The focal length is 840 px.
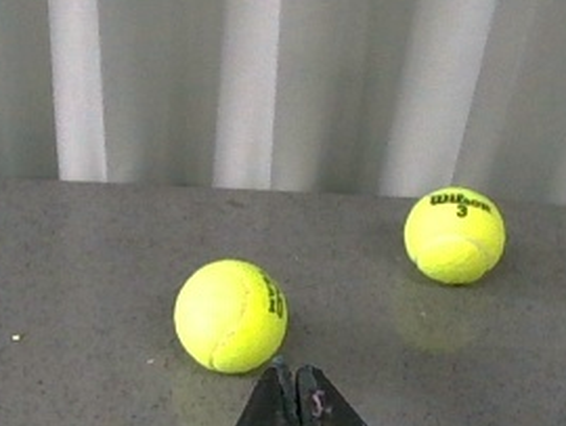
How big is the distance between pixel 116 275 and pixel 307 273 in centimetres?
13.7

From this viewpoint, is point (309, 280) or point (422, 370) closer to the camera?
point (422, 370)

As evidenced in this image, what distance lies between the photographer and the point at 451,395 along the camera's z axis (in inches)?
20.18

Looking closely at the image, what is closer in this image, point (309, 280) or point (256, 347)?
point (256, 347)

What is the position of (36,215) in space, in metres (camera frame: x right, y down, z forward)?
(-0.193, 0.002, 0.641)

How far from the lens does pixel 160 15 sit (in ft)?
2.12

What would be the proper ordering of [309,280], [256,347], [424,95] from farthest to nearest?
[424,95] > [309,280] > [256,347]

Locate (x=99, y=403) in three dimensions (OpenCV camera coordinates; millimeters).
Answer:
(-105, 109, 471)

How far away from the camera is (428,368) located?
532mm

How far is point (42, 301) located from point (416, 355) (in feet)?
0.81

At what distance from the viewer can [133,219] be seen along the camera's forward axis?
0.65 meters

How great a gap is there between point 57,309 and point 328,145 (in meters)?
0.28

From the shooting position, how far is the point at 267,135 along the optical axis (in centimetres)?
68.7

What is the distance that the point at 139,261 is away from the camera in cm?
60.0

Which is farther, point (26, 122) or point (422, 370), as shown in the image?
point (26, 122)

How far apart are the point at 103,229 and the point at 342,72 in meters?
0.23

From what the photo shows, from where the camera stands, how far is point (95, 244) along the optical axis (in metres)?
0.61

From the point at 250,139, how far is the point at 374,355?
0.23m

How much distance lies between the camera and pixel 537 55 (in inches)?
26.83

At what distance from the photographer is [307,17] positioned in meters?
0.64

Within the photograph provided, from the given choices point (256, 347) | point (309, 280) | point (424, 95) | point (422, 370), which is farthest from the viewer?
point (424, 95)

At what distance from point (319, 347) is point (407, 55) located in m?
0.26

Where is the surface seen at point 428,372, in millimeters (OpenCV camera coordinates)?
(89, 99, 528)
